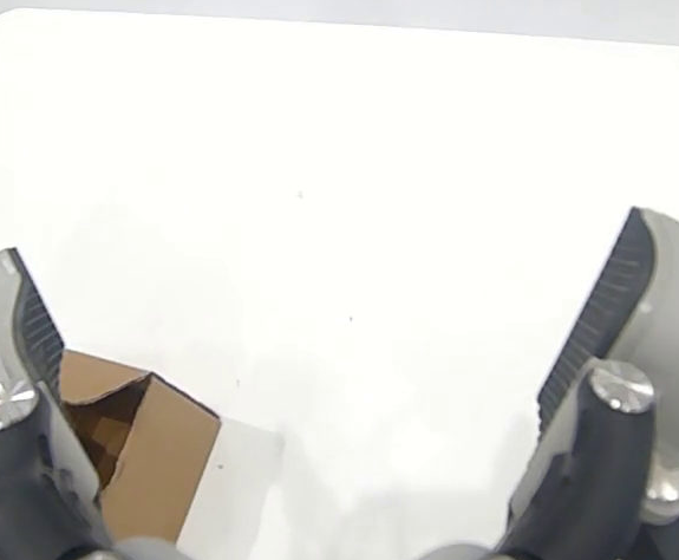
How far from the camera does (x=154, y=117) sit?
482 mm

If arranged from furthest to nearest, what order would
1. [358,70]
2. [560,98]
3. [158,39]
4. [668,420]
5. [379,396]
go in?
[158,39]
[358,70]
[560,98]
[379,396]
[668,420]

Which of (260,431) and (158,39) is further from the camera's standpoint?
(158,39)

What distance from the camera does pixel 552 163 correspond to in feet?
1.241

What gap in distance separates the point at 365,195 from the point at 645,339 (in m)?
0.318

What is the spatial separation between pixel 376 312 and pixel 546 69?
230 mm

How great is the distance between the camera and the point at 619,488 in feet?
0.234

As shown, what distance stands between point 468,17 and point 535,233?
1.312 m

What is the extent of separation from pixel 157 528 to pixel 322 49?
38.8cm

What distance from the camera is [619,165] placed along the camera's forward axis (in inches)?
14.46

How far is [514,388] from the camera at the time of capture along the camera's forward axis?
315 mm

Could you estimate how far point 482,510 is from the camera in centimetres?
29.1

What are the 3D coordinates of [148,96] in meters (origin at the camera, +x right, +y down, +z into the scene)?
(-0.170, -0.168, 0.498)

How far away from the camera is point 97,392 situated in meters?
0.267

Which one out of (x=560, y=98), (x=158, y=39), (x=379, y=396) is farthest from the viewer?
(x=158, y=39)

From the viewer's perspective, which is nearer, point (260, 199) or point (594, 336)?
point (594, 336)

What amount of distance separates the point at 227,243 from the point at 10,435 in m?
0.325

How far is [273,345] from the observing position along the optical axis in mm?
354

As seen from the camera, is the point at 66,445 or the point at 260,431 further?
the point at 260,431

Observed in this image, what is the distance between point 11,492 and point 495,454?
26.7 centimetres

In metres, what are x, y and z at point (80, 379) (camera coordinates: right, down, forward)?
(-0.124, 0.050, 0.274)

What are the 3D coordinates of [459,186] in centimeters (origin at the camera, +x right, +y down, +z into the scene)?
(8.6, -6.3, 38.3)

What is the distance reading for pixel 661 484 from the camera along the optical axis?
8.1cm
